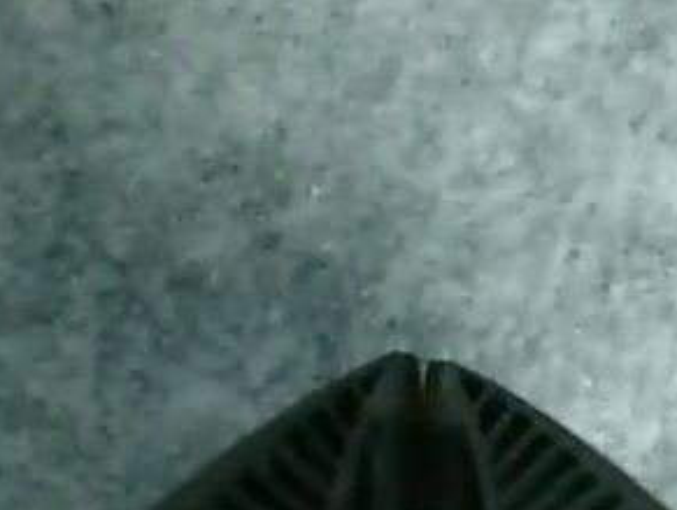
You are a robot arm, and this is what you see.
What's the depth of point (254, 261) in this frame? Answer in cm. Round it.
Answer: Approximately 14 centimeters.
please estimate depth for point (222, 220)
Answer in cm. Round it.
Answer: 14 centimeters from the camera.
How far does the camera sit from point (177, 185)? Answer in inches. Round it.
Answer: Around 5 inches.
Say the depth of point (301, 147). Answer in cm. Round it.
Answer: About 14 centimeters from the camera.
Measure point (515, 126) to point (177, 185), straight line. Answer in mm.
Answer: About 44 millimeters.
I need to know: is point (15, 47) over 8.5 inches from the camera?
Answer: nope
